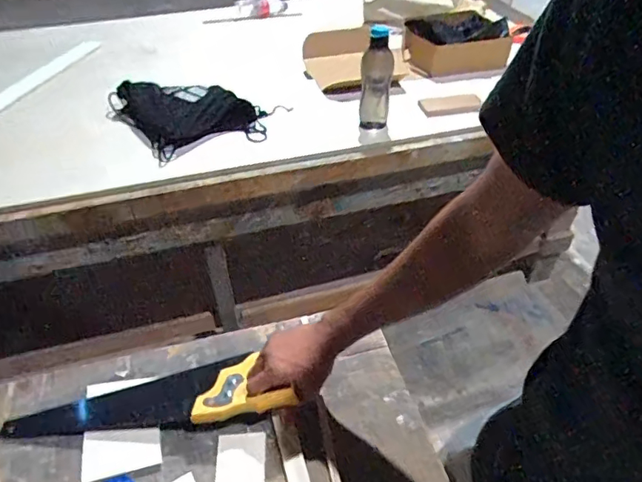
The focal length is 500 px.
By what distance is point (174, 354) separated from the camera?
0.762 metres

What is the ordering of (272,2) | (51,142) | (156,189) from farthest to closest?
1. (272,2)
2. (51,142)
3. (156,189)

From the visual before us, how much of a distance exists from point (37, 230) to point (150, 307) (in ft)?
1.365

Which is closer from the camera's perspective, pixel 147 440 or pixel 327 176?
pixel 147 440

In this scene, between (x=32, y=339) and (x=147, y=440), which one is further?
(x=32, y=339)

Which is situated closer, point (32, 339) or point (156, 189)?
point (156, 189)

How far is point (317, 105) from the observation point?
5.275ft

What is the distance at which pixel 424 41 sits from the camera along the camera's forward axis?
5.076 feet

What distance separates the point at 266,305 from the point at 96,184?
0.629m

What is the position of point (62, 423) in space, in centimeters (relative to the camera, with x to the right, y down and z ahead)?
(-35.4, 24.9, 68.4)

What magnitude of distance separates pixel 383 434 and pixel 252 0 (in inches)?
77.02

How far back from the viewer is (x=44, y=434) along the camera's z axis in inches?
26.66

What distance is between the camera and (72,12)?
91.80 inches

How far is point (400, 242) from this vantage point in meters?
1.558

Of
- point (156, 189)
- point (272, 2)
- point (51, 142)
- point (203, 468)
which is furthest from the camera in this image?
point (272, 2)

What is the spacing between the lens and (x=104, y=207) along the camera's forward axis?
110.9 cm

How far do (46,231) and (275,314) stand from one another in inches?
28.70

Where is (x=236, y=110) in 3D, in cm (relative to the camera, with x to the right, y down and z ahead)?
(-22.1, -34.0, 131.0)

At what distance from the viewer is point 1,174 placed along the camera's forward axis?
138.1 cm

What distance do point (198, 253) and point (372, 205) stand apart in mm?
496

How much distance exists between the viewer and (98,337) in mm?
1480

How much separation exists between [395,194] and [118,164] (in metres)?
0.807

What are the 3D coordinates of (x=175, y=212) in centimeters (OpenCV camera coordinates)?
(-34.2, -6.7, 117.8)
